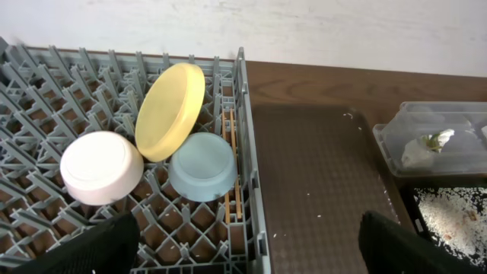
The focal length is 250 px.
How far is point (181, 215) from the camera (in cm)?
42.2
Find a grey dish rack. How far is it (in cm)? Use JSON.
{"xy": [48, 98], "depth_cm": 48.6}
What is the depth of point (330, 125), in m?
0.59
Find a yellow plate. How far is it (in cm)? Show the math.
Pixel: (173, 101)
Edge pixels: (146, 157), (192, 65)
Size in pixels = sqrt((192 - 146)^2 + (157 - 65)^2) = 103 px
Actual size: about 16.7 cm
Distance = focal length * actual size / size in pixels = 250 * 16.7 / 103 = 40.5 cm
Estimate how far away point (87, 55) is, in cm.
50.2
